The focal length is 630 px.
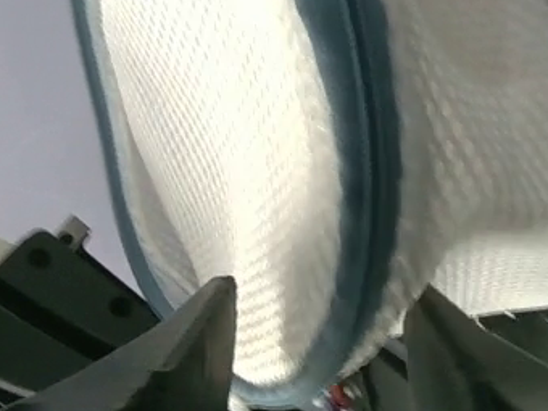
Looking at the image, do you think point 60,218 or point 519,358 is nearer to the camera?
point 519,358

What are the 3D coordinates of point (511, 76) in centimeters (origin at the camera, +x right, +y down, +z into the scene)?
(4.9, -2.6, 12.6)

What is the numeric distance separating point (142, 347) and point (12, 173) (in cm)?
67.1

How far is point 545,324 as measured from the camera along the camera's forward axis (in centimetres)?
26.6

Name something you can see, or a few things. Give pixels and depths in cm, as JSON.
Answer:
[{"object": "blue-grey zipper", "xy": [350, 60], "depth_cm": 10.6}]

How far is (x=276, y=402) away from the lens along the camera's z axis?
0.515 ft

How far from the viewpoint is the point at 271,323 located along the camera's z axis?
146 millimetres

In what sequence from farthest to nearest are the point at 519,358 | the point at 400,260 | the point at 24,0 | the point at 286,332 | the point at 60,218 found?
the point at 60,218 → the point at 24,0 → the point at 286,332 → the point at 400,260 → the point at 519,358

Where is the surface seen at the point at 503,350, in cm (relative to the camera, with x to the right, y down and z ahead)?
(3.6, 2.3, 9.6)

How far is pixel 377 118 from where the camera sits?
105 millimetres

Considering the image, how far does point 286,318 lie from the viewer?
141mm

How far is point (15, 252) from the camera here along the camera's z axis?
220 millimetres

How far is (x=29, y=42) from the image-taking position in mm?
684

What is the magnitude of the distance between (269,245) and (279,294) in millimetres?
11

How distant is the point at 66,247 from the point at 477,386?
0.569 feet

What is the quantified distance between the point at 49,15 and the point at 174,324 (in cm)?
64.9

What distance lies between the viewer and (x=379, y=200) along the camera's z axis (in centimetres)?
11.0

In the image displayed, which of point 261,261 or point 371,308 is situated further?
point 261,261
